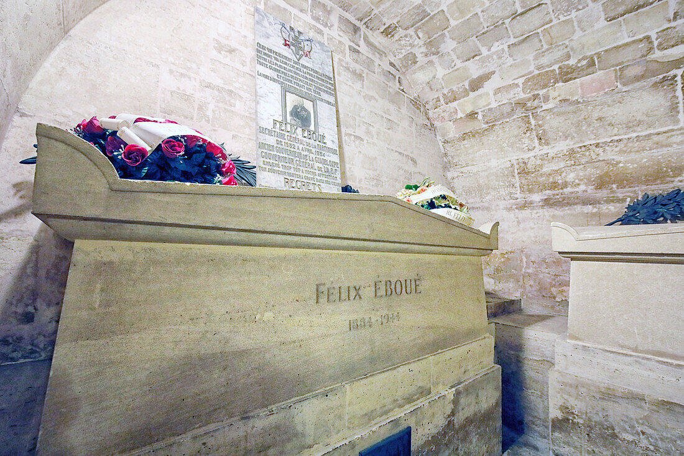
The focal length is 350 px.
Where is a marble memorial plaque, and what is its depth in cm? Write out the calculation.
Location: (294, 109)
Endpoints: (283, 22), (305, 188)
Apparent size = √((305 - 283)² + (188 - 22)²) = 167 px
Physical size ≈ 94.7 cm
Distance from the camera = focal length · physical size / apparent size = 350 · 94.7 / 167 = 198.5 cm
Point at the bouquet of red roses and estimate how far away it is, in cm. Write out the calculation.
Location: (163, 152)
Endpoints: (74, 128), (255, 176)
Apparent size = √((255 - 74)² + (176 - 128)²) = 187 px
Physical size ≈ 50.2 cm
Distance from the camera = focal length · physical size / apparent size = 350 · 50.2 / 187 = 94.0 cm
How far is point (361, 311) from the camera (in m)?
1.07
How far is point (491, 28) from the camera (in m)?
2.39
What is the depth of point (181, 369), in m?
0.78
